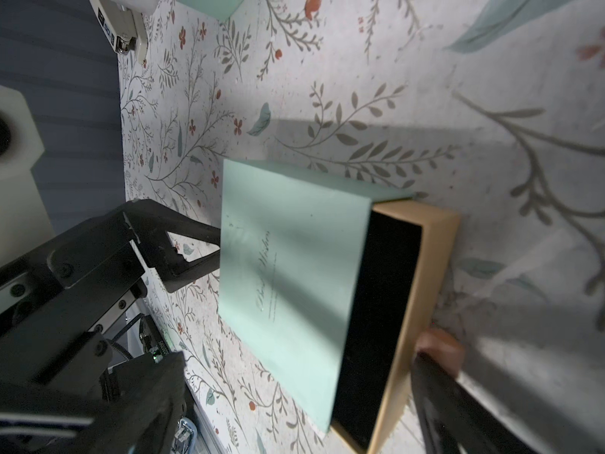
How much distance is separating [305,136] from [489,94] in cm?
8.4

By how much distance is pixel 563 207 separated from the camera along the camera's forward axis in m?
0.07

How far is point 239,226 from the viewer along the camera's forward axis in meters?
0.13

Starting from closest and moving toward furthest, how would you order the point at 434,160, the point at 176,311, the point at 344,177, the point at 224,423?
the point at 434,160, the point at 344,177, the point at 224,423, the point at 176,311

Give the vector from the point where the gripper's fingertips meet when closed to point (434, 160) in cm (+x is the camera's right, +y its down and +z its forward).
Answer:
(5.0, -7.3, 0.0)

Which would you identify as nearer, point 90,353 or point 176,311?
point 90,353

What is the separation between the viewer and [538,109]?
0.246 ft

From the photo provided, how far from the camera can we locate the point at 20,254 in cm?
12.9

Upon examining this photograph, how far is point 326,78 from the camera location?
0.416 feet

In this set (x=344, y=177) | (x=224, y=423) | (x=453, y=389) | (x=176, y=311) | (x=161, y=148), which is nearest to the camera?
(x=453, y=389)

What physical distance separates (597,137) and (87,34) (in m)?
0.67

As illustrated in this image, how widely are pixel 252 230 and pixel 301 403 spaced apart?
0.246ft

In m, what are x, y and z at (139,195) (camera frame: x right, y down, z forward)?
(-0.266, -0.049, 0.411)

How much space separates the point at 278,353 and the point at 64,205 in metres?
0.60

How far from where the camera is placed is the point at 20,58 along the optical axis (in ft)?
1.32

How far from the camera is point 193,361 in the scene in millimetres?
310

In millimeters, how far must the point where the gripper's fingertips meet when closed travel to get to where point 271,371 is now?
35

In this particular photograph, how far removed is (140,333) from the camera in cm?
45.9

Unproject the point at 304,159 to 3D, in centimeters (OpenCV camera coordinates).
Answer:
(0.1, -3.6, 14.4)

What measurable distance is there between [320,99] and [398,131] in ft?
0.15

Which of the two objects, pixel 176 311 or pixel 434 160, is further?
pixel 176 311

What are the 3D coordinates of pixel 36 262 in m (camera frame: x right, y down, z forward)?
(-0.130, 0.016, 0.123)

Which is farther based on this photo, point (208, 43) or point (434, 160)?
point (208, 43)

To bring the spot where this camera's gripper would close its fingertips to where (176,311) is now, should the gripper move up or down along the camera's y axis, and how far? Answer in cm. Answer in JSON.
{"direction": "down", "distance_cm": 5.6}

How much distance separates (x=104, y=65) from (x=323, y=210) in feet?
2.00

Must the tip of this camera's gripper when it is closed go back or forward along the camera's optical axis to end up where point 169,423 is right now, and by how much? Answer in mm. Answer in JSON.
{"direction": "back", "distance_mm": 21}

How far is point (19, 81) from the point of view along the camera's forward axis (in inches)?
16.11
